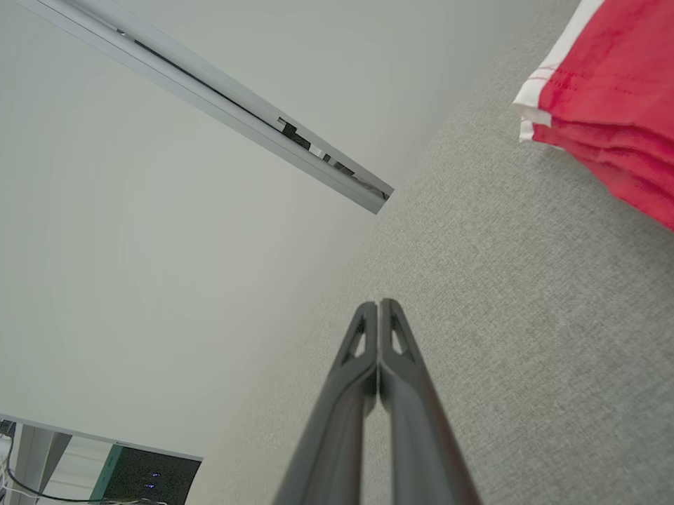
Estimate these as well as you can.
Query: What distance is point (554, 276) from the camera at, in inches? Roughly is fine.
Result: about 6 in
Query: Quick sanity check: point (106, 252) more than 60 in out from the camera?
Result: no
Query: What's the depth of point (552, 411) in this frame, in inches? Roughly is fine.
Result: about 5 in
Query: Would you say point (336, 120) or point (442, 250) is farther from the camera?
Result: point (336, 120)
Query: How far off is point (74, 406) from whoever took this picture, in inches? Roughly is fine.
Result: about 35 in
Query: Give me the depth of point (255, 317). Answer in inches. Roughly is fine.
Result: about 32 in
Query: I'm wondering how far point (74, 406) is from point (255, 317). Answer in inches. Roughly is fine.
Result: about 21 in
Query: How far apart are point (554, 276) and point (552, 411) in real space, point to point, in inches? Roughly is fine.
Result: about 2 in
